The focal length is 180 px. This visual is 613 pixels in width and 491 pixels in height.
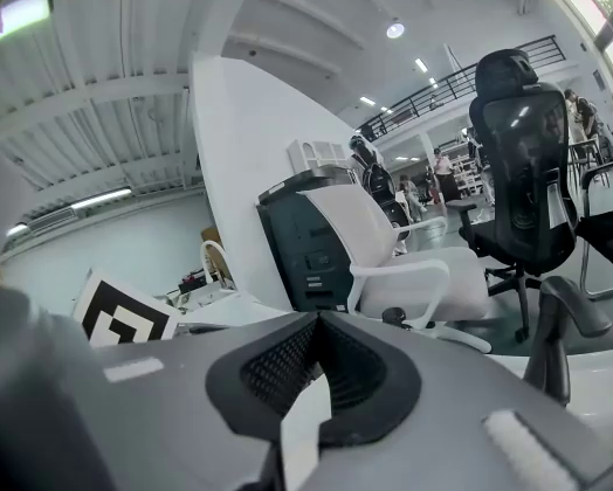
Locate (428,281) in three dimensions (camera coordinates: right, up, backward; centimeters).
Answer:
(40.0, -12.7, -50.8)

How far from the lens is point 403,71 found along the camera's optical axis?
3.224 meters

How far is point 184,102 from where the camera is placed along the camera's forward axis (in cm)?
127.2

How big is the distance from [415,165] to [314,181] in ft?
18.148

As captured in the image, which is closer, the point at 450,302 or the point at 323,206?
the point at 450,302

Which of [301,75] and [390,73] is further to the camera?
[301,75]

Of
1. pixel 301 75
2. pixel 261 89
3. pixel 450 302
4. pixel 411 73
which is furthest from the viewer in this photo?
pixel 301 75

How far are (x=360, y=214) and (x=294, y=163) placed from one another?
6.570 feet

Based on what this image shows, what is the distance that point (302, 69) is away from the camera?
3.819 m

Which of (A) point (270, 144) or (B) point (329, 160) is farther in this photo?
(B) point (329, 160)

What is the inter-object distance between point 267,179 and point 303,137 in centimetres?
107.7

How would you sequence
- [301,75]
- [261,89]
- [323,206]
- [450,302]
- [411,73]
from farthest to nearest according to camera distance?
[301,75] → [411,73] → [261,89] → [323,206] → [450,302]

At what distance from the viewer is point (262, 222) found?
3.661 feet

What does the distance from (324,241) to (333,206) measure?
282 millimetres

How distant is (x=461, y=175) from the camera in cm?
345.0

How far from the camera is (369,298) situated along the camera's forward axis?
60.6cm

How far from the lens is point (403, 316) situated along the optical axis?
23.5 centimetres

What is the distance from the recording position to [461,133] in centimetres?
306.1

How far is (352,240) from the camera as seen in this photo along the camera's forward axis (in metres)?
0.601

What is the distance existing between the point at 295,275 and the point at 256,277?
9.32 inches

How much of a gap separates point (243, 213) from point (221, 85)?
3.277ft

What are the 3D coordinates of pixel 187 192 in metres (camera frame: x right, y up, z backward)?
(-2.873, 1.213, -3.715)

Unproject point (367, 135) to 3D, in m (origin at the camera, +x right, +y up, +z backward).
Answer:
(2.027, 3.663, -4.980)
